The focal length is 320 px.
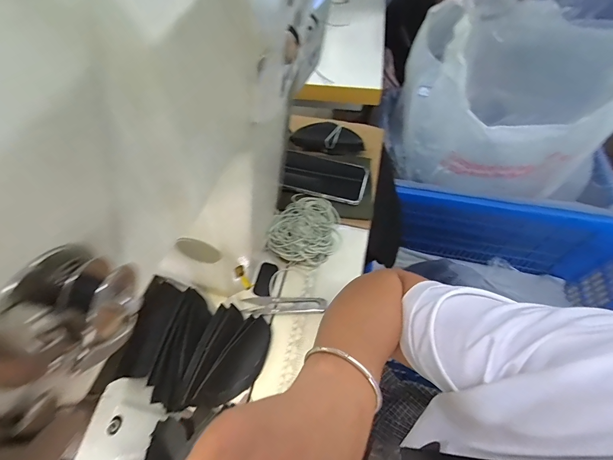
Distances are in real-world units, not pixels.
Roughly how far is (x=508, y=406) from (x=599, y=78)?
722mm

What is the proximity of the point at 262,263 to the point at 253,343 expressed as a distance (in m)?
0.12

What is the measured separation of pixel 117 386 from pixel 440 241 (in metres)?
0.85

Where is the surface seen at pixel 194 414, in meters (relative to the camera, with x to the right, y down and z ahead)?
(-0.128, 0.211, 0.367)

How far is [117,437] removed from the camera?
348 mm

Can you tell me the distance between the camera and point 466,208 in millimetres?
812

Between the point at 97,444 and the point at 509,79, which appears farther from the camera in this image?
the point at 509,79

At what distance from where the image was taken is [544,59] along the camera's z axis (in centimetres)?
60.2

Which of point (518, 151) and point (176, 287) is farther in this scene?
point (518, 151)

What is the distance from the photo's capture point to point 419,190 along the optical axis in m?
0.81

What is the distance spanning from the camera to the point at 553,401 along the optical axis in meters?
0.20

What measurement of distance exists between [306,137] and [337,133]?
0.06m

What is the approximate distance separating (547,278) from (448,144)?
50.9 cm

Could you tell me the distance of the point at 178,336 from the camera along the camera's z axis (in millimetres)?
388

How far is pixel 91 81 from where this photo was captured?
0.08 m

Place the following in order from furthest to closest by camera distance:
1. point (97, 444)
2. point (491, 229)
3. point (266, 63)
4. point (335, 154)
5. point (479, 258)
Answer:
point (479, 258) → point (491, 229) → point (335, 154) → point (97, 444) → point (266, 63)

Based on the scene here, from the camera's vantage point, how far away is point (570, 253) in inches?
33.17

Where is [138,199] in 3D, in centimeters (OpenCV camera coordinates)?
(-6.3, -1.2, 12.1)

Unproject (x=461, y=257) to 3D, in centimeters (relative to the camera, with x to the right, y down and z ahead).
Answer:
(46.5, 8.2, 96.7)

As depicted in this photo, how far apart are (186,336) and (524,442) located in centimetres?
33.7

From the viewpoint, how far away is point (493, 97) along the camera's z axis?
2.663 feet

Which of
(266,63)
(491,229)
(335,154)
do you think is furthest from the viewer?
(491,229)

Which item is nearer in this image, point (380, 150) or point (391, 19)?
point (380, 150)
